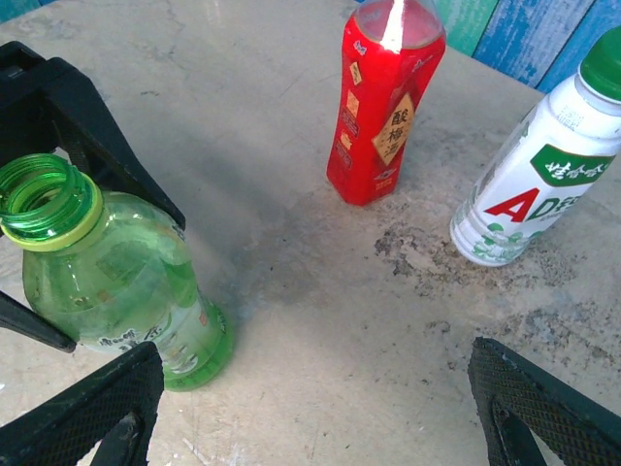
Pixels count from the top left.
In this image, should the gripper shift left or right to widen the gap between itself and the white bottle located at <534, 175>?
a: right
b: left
b

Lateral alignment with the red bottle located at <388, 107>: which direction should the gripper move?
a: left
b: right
b

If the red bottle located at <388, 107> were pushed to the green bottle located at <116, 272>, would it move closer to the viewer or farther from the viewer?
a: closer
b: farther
a

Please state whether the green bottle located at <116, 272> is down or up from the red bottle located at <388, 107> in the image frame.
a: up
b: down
b

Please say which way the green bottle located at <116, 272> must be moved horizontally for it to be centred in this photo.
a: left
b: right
b

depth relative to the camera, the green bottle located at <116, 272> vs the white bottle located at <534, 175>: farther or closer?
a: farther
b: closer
b

